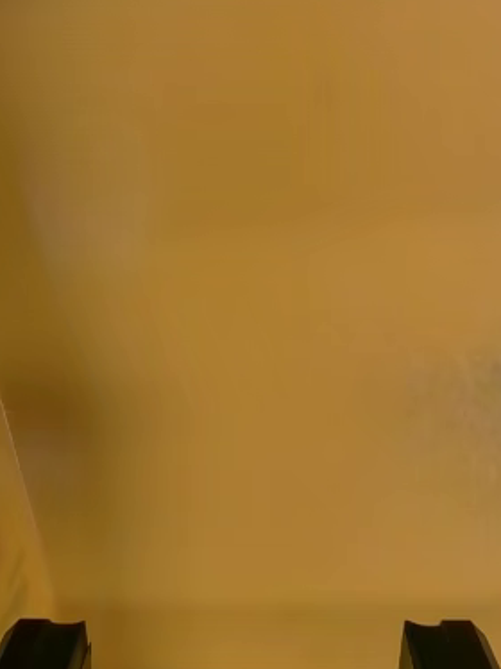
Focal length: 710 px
please estimate depth for point (314, 127)
18.0 centimetres
Which is at less depth: point (33, 208) or point (8, 405)?
point (33, 208)
What's the range from the camera to point (407, 67)?
17.1 centimetres
Seen from the camera, which is farther off, point (351, 369) or point (108, 594)?
point (108, 594)
Can you tell how far point (396, 228) is from the camera?
19.2 centimetres
